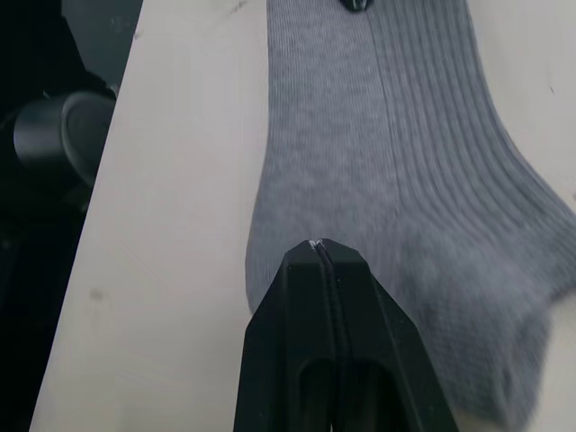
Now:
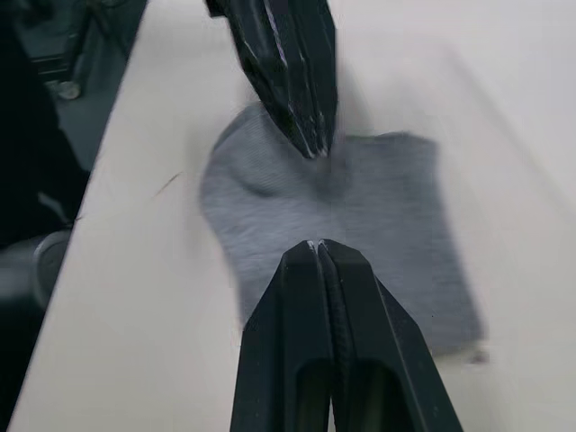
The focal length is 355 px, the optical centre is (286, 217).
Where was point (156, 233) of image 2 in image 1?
[215, 59]
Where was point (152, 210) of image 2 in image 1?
[208, 36]
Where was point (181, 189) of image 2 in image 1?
[240, 16]
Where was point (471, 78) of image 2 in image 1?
out of view
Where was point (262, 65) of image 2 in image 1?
out of view
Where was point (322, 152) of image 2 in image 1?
moved
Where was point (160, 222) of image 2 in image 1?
[219, 49]
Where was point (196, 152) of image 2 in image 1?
out of view
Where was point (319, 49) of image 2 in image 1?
out of view
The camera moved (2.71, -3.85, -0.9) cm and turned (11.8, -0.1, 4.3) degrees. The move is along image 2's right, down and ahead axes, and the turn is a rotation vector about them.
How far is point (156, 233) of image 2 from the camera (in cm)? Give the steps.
In image 1: (215, 59)
Lens distortion: small
Corrected for the turn = (215, 59) rotated by (-11.8, 0.1, -4.3) degrees = (212, 145)
Shift in y = 145 - 233 = -88 px
Pixels from centre = 145 - 217 = -72 px
Depth = (focal length × move down - pixels from centre × move ahead) / shift = (355 × (-3.85) - (-72) × (-0.9)) / (-88) = (-1366.75 - 64.8) / (-88) = -1431.55 / (-88) = 16.3 cm
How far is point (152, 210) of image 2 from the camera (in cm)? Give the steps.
In image 1: (208, 36)
Lens distortion: small
Corrected for the turn = (208, 36) rotated by (-11.8, 0.1, -4.3) degrees = (205, 126)
Shift in y = 126 - 210 = -84 px
Pixels from centre = 126 - 217 = -91 px
Depth = (focal length × move down - pixels from centre × move ahead) / shift = (355 × (-3.85) - (-91) × (-0.9)) / (-84) = (-1366.75 - 81.9) / (-84) = -1448.65 / (-84) = 17.2 cm
